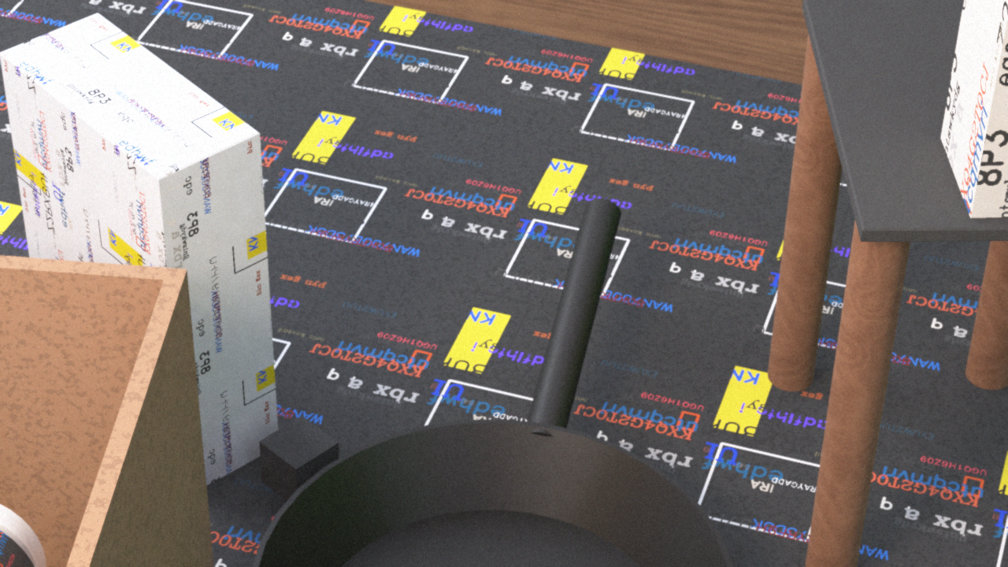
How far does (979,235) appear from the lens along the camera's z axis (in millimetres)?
1022

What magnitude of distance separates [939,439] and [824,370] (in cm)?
8.1

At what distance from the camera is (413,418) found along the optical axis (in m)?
1.27

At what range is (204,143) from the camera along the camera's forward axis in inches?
43.82

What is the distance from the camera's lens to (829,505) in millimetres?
1140

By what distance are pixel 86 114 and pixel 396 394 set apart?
0.26m

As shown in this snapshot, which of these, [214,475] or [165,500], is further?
[214,475]

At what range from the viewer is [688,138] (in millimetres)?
1491

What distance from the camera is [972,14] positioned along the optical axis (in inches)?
39.84

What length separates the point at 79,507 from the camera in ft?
3.66

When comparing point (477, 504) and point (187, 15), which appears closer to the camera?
point (477, 504)

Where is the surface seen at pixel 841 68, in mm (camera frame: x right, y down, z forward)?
(166, -106, 1119)

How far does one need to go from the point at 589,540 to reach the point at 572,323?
126 mm

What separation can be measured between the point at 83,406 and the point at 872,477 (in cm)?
43.9

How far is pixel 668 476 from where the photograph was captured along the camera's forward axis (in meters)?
1.18

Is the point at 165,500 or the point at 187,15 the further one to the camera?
the point at 187,15

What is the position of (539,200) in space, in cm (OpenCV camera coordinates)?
(2.2, -5.3, 143.6)

